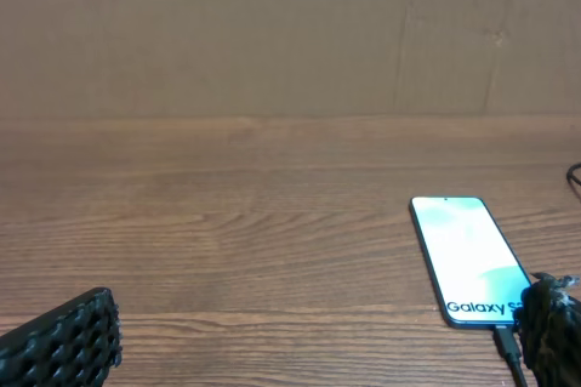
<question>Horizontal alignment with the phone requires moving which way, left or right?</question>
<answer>Right</answer>
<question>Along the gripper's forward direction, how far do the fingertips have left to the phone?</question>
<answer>0.188 meters</answer>
